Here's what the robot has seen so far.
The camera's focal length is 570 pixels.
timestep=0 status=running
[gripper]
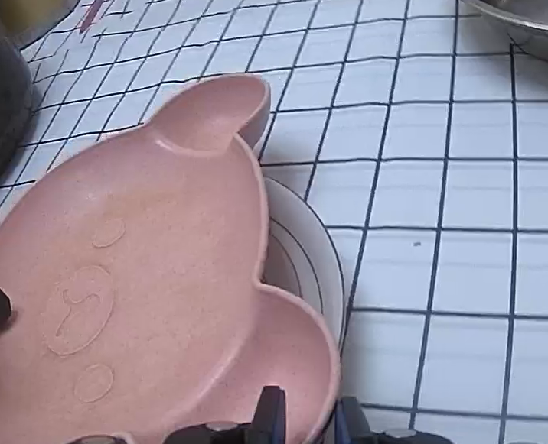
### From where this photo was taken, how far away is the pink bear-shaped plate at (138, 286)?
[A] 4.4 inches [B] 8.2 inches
B

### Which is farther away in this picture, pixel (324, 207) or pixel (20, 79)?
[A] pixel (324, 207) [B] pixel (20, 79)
B

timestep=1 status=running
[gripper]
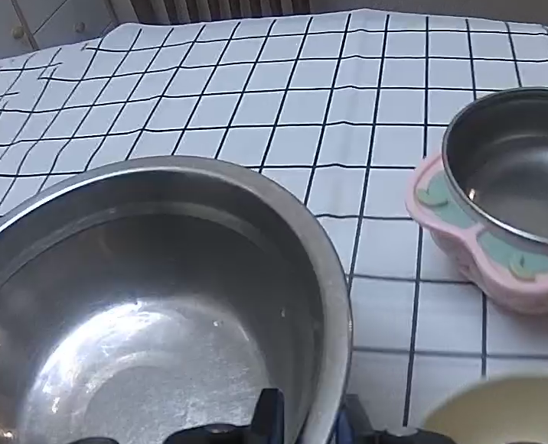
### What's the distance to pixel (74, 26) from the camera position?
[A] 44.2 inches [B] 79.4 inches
A

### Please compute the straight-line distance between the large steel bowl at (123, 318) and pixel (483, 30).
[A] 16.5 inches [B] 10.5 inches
A

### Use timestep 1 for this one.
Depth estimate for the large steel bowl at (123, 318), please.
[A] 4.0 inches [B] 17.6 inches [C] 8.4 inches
C

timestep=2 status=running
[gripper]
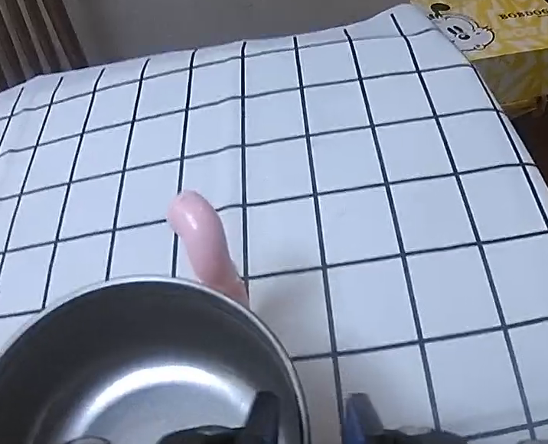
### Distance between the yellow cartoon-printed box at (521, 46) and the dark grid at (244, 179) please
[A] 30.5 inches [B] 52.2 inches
A

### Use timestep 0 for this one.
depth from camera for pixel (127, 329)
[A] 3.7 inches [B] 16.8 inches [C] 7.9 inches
C

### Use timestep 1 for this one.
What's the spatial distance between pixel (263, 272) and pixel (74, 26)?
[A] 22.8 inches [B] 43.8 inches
B

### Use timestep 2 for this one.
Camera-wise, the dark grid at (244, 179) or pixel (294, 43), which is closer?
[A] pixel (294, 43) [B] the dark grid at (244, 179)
B

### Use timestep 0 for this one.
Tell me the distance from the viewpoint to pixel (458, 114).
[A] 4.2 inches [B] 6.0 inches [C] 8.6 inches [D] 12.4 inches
D

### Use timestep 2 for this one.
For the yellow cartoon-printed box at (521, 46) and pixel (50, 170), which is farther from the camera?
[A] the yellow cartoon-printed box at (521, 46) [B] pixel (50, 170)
A

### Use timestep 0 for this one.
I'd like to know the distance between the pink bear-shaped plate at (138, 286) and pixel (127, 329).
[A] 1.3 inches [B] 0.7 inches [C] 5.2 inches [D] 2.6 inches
B

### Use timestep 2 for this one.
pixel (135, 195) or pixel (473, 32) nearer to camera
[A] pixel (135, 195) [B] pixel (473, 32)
A

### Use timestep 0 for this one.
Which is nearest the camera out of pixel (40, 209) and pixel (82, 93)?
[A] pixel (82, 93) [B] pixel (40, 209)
B

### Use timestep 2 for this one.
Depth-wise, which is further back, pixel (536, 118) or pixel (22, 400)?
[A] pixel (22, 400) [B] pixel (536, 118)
B

